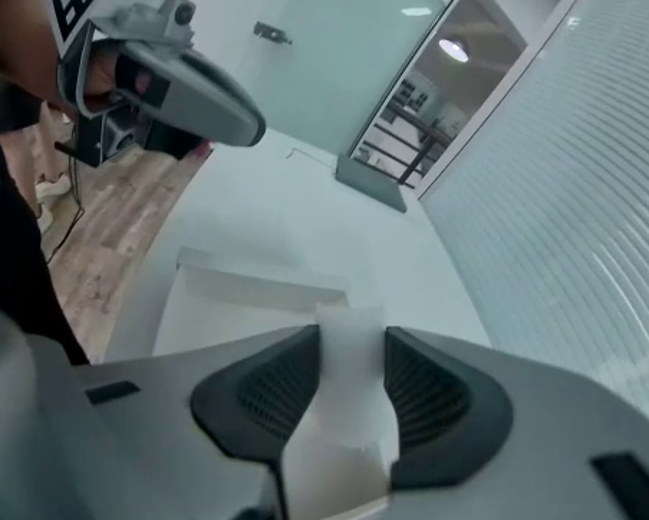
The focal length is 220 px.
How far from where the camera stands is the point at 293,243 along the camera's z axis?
1.044 ft

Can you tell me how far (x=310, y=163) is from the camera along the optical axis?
486 mm

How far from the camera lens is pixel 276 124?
48.82 inches

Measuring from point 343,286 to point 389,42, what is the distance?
1.454 meters

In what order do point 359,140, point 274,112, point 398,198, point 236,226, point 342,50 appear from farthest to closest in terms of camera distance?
point 359,140, point 274,112, point 342,50, point 398,198, point 236,226

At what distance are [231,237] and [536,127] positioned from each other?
0.707m

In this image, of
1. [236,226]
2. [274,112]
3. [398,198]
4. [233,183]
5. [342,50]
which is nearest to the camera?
[236,226]

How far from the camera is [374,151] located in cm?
181.0

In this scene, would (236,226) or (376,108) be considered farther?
(376,108)

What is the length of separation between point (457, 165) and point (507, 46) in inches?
102.52

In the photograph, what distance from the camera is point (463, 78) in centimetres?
169.3

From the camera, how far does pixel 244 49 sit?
0.849 metres

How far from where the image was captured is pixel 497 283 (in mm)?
415

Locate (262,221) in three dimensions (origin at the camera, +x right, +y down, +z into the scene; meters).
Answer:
(-0.093, -0.054, 0.314)

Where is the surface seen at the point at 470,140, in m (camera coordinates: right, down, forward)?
(0.455, -0.366, 0.516)

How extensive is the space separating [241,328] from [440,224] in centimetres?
61.9

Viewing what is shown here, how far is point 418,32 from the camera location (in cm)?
76.7

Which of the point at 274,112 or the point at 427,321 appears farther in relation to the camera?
the point at 274,112

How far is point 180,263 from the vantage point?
0.539ft

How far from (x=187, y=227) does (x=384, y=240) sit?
345 mm

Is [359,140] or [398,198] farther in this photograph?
[359,140]

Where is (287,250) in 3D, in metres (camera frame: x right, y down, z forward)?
(-0.052, -0.013, 0.306)

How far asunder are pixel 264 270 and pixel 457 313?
0.393m
